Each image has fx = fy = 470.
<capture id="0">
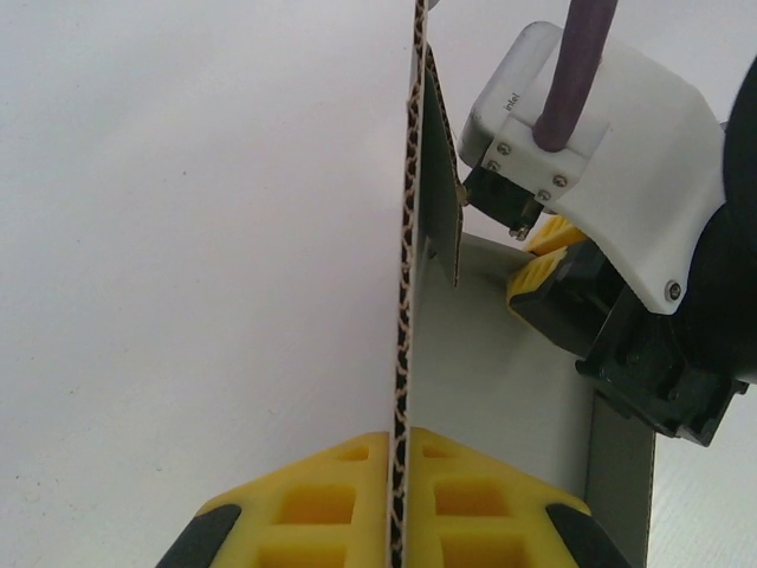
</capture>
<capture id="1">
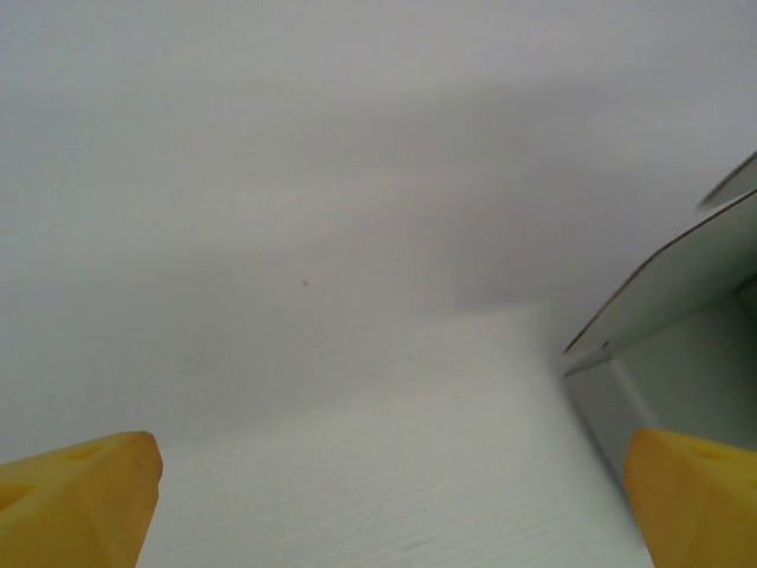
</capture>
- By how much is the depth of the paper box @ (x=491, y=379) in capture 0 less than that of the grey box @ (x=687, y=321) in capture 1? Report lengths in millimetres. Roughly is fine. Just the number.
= 69
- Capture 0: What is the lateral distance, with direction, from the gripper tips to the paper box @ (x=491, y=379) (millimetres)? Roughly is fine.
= right 55
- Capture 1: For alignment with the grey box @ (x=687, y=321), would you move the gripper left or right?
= right
